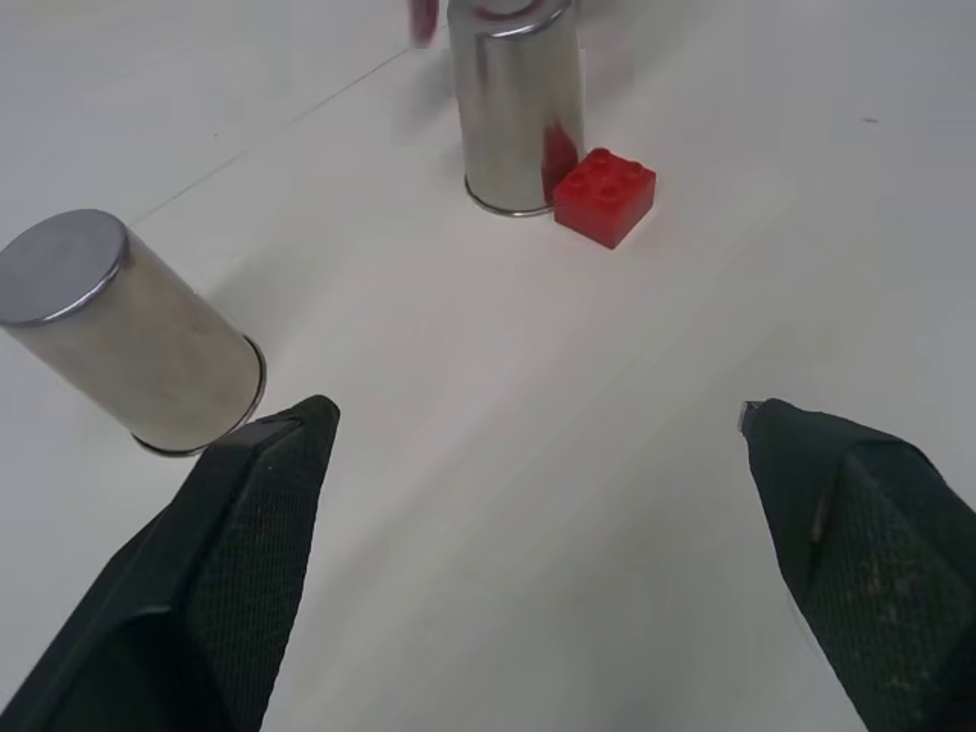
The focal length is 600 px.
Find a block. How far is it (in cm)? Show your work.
Position in the image: (604, 197)
Edge pixels: (584, 235), (623, 159)
Size in the image = sqrt((623 - 584)**2 + (235 - 159)**2) = 85 px
Real size ~ 3.5 cm
Distance from the camera = focal length * real size / size in the image = 600 * 3.5 / 85 = 24.7 cm
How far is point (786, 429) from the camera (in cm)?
8.5
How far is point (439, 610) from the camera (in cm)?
18.6
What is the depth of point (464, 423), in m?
0.222
